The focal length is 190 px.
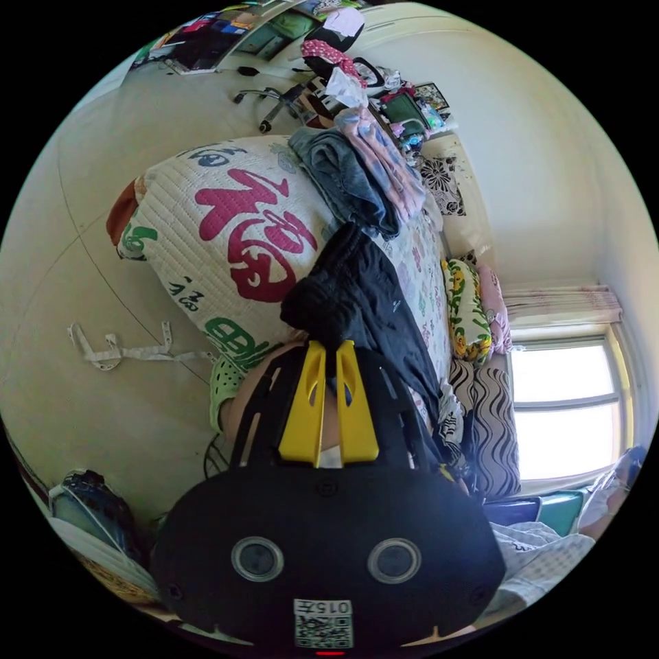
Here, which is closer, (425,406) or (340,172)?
(340,172)

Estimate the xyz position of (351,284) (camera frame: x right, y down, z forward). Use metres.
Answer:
(0.038, -0.109, 0.393)

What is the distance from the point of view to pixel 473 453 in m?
0.871

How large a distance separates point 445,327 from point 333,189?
4.874 ft

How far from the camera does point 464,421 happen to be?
38.34 inches

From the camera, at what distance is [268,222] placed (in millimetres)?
250

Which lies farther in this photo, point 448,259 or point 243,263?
point 448,259

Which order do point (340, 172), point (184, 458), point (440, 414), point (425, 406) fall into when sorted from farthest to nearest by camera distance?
1. point (440, 414)
2. point (425, 406)
3. point (184, 458)
4. point (340, 172)

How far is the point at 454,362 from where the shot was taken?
1.632 metres

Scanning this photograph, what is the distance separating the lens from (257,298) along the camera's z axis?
282 mm

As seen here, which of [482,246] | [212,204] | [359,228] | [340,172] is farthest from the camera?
[482,246]

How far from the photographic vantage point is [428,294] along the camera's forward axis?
3.336 feet

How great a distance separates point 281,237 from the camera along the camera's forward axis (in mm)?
270

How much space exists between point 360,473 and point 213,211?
30.3cm

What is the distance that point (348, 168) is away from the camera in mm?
276

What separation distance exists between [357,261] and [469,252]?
259.1cm

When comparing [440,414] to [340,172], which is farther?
[440,414]

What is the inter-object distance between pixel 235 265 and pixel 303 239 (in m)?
0.135

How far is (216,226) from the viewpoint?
204 mm

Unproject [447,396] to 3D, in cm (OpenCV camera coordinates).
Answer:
(72.4, 37.8, 106.5)

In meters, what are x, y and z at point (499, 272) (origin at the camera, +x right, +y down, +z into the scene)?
(2.432, -0.942, 2.094)

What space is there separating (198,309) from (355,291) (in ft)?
1.007

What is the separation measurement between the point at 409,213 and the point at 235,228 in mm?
348
